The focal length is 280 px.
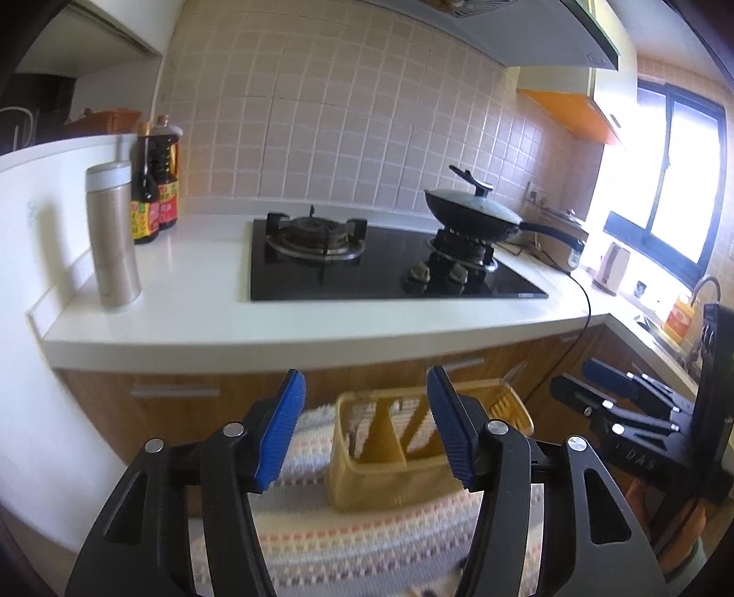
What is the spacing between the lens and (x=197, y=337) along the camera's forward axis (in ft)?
0.938

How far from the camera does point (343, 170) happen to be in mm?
786

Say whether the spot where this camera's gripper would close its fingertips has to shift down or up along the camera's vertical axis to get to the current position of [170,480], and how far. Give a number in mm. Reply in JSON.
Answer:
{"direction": "down", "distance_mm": 21}

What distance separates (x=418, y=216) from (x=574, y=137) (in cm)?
106.0

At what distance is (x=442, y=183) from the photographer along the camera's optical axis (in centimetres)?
92.0

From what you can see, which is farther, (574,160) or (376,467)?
(574,160)

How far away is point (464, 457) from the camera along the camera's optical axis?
6.8cm

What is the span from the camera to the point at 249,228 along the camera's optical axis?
633mm

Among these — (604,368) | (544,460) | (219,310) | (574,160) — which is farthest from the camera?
(574,160)

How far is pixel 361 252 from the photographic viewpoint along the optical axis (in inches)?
23.71

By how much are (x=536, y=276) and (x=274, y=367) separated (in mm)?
834

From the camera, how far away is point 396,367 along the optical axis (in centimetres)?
44.3

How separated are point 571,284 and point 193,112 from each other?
1.349 meters

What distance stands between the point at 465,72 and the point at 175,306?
1.081 metres

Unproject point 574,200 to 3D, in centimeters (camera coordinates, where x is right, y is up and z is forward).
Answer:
(106.4, 54.1, 109.3)

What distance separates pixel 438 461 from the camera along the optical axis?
0.626 feet

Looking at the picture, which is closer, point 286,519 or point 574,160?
point 286,519

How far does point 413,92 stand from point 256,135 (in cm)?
49.9

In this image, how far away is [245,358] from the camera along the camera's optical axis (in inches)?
12.29

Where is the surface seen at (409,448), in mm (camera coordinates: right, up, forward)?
(52, -172, 309)

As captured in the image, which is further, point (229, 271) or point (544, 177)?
point (544, 177)

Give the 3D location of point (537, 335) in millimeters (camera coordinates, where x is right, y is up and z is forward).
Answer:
(378, -67, 545)

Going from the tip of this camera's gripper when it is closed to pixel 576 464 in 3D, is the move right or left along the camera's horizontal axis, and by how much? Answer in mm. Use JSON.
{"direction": "right", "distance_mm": 55}

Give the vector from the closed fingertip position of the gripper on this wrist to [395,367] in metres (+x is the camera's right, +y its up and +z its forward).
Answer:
(0.046, -0.064, 0.312)

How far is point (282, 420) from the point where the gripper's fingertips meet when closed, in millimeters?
45

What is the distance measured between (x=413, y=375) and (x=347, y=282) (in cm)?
19.4

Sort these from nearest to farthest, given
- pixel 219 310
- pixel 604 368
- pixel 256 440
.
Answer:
pixel 256 440 → pixel 604 368 → pixel 219 310
